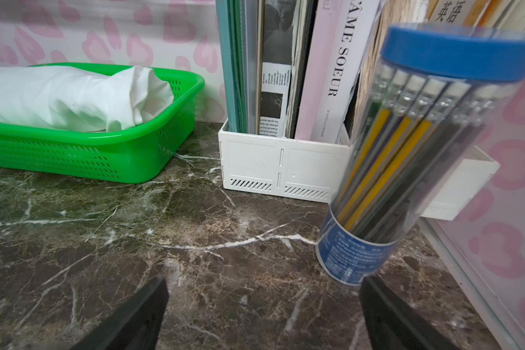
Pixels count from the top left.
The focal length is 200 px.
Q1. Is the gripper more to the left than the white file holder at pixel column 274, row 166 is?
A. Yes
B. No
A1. A. Yes

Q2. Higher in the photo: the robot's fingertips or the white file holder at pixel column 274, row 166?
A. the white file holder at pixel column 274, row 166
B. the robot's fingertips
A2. A. the white file holder at pixel column 274, row 166

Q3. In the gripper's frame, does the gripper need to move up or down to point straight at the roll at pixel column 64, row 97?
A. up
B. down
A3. A. up

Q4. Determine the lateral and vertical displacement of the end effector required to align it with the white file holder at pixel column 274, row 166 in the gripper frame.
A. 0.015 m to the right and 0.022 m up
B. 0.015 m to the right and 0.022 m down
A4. B. 0.015 m to the right and 0.022 m down

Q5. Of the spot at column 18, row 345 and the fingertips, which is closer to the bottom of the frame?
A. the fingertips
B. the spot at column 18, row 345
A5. B. the spot at column 18, row 345

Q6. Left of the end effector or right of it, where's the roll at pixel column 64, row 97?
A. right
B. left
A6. B. left

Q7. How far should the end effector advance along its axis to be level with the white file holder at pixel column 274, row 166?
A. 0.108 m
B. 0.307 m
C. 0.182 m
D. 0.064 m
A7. C. 0.182 m

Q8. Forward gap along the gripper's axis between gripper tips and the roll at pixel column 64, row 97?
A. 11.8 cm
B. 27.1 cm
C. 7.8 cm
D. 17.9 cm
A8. D. 17.9 cm

